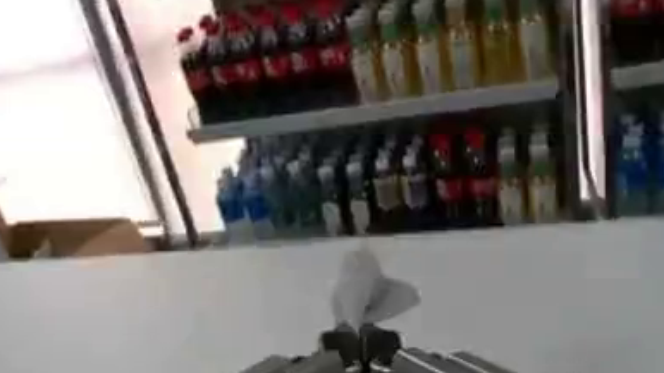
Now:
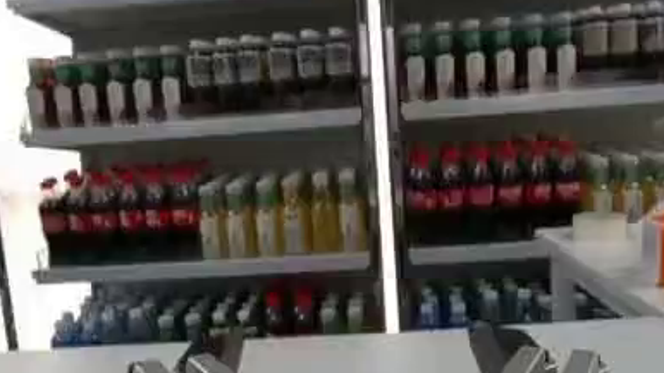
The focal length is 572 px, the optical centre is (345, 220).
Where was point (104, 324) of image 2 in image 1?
[263, 179]
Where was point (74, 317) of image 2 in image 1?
[234, 173]
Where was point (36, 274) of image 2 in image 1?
[191, 134]
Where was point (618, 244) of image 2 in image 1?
out of view
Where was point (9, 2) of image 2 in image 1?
out of view
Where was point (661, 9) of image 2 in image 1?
out of view
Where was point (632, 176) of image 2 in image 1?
out of view
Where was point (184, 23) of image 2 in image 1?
out of view
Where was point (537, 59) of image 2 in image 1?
out of view
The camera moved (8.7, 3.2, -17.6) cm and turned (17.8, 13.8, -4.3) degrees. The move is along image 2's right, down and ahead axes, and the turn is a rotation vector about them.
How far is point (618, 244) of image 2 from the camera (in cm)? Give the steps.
Match in image 1: out of view, so can't triangulate
Estimated depth ≈ 105.1 cm
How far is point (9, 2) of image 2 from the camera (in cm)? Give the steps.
Match in image 1: out of view, so can't triangulate
Estimated depth ≈ 149.2 cm
